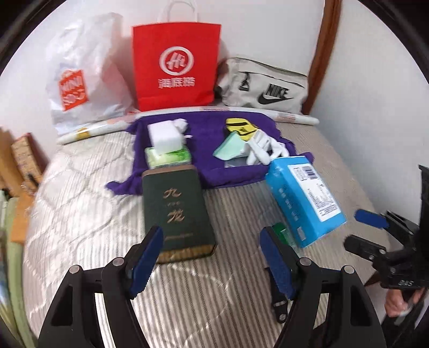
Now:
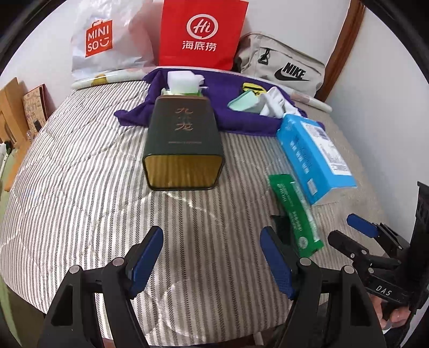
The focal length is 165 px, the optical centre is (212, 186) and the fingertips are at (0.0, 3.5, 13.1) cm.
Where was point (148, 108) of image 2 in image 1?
[137, 181]
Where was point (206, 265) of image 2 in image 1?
[214, 318]
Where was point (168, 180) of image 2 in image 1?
[170, 254]
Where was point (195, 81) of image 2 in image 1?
[178, 139]
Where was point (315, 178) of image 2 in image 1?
[303, 227]
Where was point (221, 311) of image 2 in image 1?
out of view
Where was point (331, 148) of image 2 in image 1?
[320, 187]
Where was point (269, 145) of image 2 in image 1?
[259, 193]
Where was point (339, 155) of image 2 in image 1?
[328, 192]
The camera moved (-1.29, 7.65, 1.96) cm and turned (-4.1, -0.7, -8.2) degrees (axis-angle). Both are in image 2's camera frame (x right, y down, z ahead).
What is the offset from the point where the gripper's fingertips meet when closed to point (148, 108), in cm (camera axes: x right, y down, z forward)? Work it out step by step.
Match in image 1: (137, 181)
Lens distortion: too large to triangulate
Estimated depth ~ 21.5 cm
Right of the camera ~ -9.5 cm
Down from the camera ~ -11.7 cm
From the fingertips = (right, down, depth) - fingertips = (-9.5, -11.7, 21.5) - (0.0, 3.5, 13.1) = (-9.5, -15.2, 8.4) cm
If I closed now, would that point be between the fingertips? no
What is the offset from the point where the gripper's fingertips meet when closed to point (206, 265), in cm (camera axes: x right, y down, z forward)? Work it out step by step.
Match in image 1: (214, 318)
Lens distortion: too large to triangulate
Estimated depth ~ 15.4 cm
Right of the camera ~ -0.5 cm
Down from the camera ~ 8.0 cm
From the fingertips = (right, down, depth) - fingertips = (-0.5, 8.0, 15.4) - (0.0, 3.5, 13.1) = (-0.5, 4.5, 2.3) cm
If I closed now, would that point be between the fingertips? no
